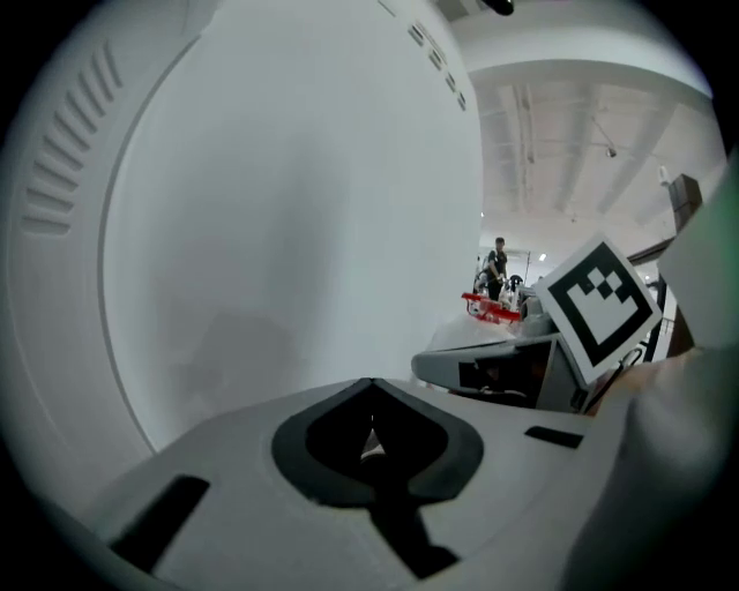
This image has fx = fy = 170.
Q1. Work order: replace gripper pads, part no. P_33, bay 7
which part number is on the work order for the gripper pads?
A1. The part number is P_33.

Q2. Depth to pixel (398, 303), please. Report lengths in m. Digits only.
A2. 0.384

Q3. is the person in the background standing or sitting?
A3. The person in the background is standing.

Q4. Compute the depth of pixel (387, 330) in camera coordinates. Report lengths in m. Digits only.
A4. 0.372

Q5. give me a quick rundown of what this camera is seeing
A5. A wide fisheye view with a big smooth white surface, with rows of slots, filling the left and middle. Dark gripper parts are at the bottom centre, and a black-and-white square marker is on the right. Behind that is a bright room with a white beamed ceiling, something red and a person in dark clothes.

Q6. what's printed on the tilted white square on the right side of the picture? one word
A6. Marker

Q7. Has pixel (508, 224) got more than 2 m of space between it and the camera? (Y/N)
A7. Y.

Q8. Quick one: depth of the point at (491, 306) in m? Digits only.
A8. 0.387

